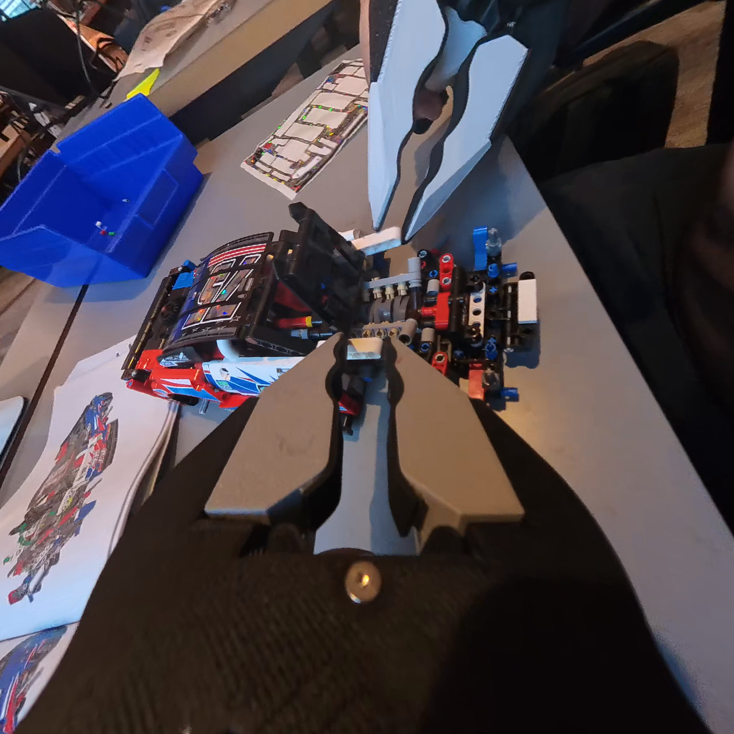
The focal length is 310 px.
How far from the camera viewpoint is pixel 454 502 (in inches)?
2.58

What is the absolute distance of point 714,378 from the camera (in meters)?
0.190

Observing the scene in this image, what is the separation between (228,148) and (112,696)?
59.0 cm

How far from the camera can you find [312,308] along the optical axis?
151 millimetres

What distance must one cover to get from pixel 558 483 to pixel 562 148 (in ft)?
2.531

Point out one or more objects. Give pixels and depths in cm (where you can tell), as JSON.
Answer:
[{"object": "white beam", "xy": [365, 347], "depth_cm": 15.4}, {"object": "worktop", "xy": [575, 457], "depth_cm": 14.2}, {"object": "half-built lego car", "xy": [317, 314]}, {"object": "table", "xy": [575, 358], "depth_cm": 15.8}]

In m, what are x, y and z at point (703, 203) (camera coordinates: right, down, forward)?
(0.260, -0.126, 0.237)

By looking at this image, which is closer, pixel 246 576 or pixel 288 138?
pixel 246 576

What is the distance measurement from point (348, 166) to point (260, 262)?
19.9 centimetres

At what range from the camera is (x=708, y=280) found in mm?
191

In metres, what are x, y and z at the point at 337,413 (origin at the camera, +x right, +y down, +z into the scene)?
(-0.009, 0.014, 0.090)

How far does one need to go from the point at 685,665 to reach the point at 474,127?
9.26 inches

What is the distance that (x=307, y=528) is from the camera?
7.3 centimetres

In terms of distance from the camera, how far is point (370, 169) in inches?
6.46

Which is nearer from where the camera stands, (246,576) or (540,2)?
(246,576)

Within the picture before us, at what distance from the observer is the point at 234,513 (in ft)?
0.209

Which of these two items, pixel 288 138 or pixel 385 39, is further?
pixel 288 138

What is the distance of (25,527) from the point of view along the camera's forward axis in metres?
0.243
